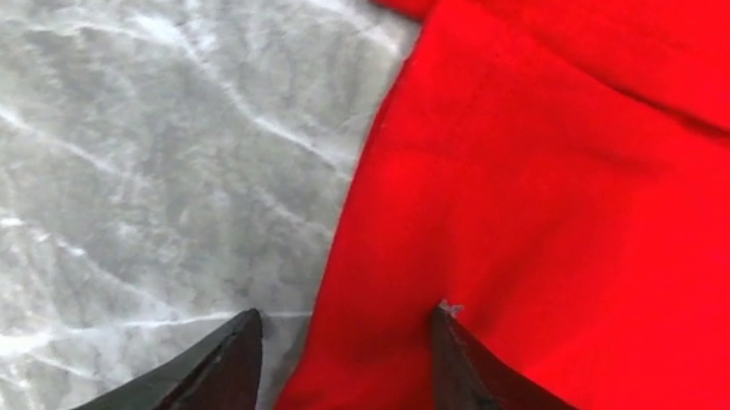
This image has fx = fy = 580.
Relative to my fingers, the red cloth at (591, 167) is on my right.
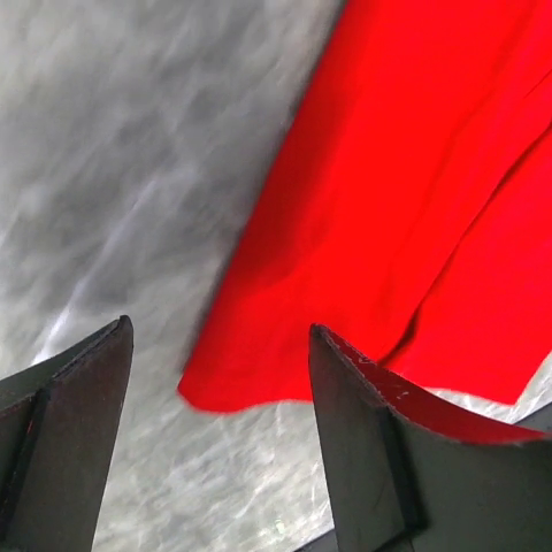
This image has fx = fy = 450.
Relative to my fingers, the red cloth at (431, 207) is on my right.
